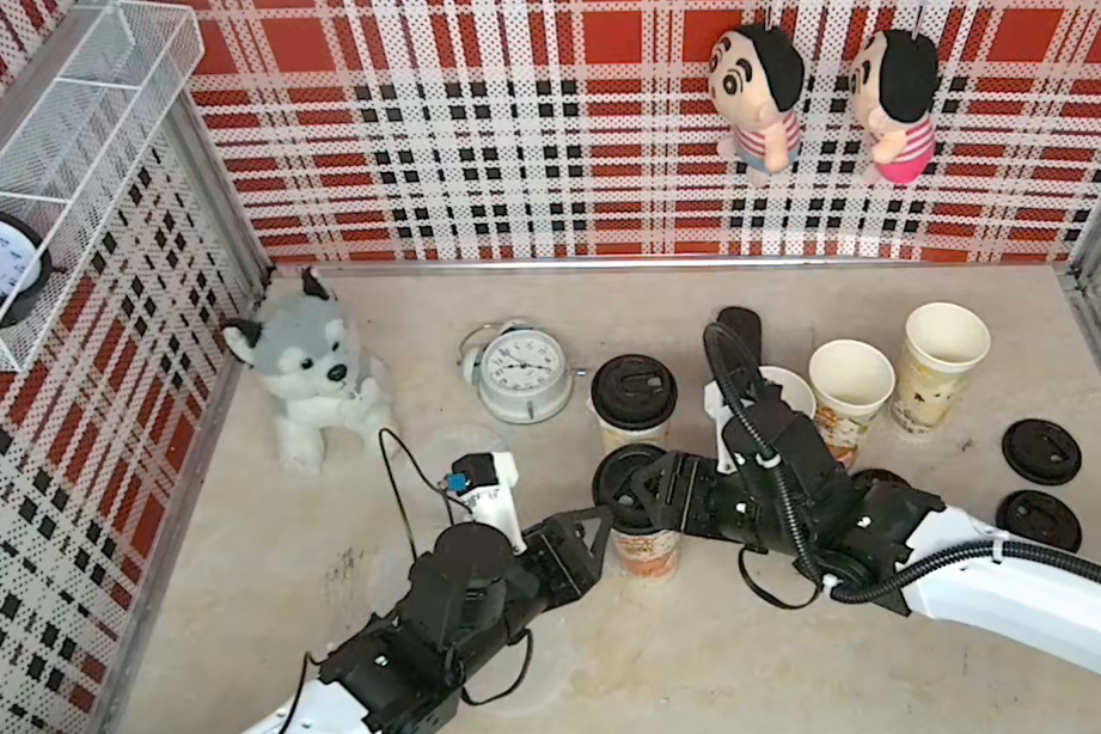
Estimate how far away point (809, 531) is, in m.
0.63
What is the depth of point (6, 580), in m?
0.78
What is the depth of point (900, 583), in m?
0.56
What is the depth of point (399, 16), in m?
0.99
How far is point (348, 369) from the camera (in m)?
0.93
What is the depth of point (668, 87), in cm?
107.0
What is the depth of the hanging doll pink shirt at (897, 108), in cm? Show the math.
True span: about 17.1 cm
Edge pixels: (897, 30), (897, 185)
Span in the image = 185 - 30 = 155 px
Focal length: about 880 px
Depth = focal length * true span / span in the image = 880 * 17.1 / 155 = 97.1 cm
